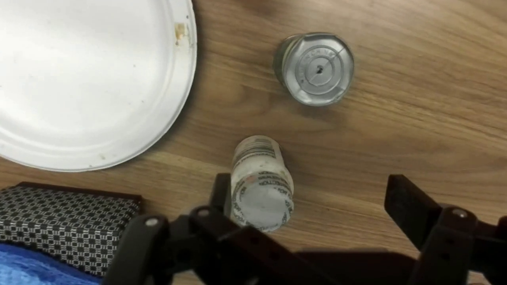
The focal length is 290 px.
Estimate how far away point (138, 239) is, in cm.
9.8
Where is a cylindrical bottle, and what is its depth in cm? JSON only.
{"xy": [261, 178], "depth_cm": 18.3}
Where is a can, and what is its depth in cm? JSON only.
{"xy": [314, 57], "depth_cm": 17.6}
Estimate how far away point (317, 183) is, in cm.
27.6
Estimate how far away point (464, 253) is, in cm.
8.6
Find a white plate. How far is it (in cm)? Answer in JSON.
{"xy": [99, 54], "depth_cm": 23.1}
